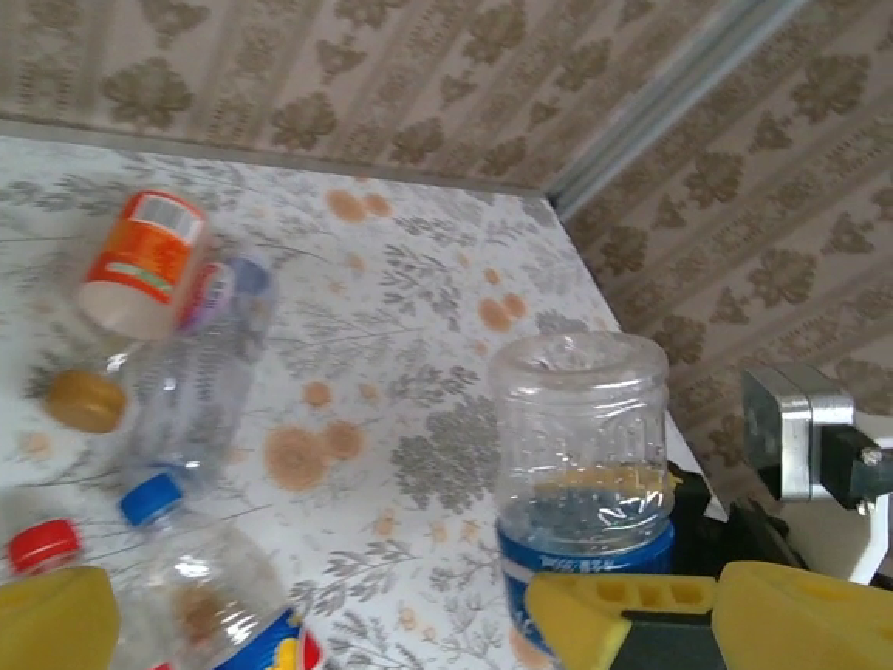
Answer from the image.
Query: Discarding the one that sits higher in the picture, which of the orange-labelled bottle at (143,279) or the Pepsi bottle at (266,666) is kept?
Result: the Pepsi bottle
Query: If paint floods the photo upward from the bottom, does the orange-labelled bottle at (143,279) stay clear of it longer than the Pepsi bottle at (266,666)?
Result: yes
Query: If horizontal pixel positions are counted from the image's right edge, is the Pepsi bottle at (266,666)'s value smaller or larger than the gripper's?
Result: larger
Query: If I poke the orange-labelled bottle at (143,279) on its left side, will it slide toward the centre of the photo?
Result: yes
